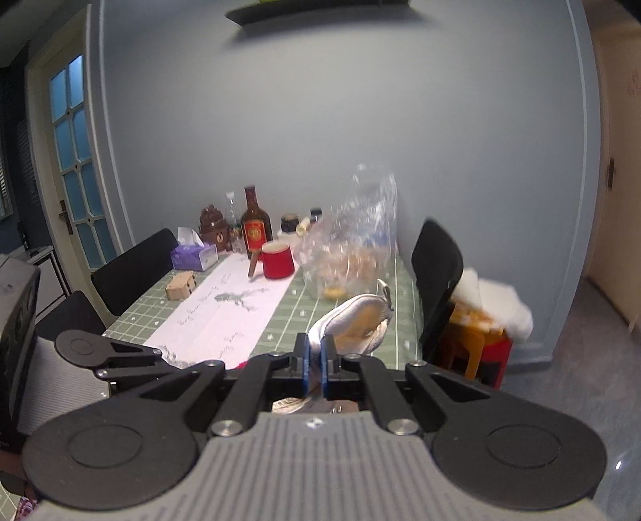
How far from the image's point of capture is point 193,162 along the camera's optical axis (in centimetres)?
107.7

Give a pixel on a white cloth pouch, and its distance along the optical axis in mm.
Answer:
[352,316], 160 mm

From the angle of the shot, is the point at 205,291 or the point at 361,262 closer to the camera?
the point at 361,262

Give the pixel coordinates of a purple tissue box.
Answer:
(194,257)

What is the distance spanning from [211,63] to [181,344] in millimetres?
978

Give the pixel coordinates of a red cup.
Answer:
(277, 261)

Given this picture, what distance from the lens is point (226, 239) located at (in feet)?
3.692

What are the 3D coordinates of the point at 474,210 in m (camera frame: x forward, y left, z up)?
(0.960, -0.574, 0.215)

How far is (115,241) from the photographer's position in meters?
1.347

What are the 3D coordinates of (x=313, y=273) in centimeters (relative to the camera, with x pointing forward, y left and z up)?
(74.5, 0.3, -0.7)

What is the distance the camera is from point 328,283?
2.408 feet

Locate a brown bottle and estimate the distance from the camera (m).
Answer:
[255, 225], 0.956 m

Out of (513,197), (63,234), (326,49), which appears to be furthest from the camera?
(63,234)

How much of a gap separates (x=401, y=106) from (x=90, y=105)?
1.435 metres

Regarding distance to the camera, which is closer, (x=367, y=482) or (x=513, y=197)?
(x=367, y=482)

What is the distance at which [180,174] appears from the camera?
3.650ft

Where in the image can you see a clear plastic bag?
(352, 240)

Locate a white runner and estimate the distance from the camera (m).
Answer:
[236,312], 0.752 m

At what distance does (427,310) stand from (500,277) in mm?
680

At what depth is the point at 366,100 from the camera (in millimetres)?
863

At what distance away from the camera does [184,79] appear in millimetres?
920

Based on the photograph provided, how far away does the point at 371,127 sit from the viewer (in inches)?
35.54

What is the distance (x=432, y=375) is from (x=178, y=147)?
1.259 metres
